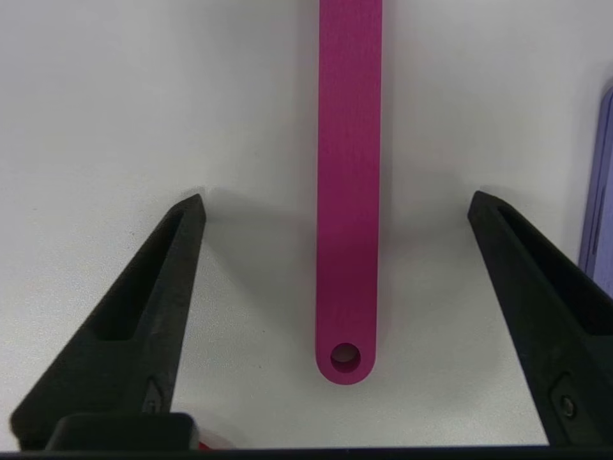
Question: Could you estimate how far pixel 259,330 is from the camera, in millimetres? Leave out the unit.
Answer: 133

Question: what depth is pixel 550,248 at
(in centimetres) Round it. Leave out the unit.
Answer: 9

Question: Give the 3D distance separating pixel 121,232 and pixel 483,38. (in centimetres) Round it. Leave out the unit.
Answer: 13

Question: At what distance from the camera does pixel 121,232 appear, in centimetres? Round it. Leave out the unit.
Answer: 13

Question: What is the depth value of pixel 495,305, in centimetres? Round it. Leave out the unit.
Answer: 13

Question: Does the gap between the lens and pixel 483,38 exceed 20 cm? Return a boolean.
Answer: False

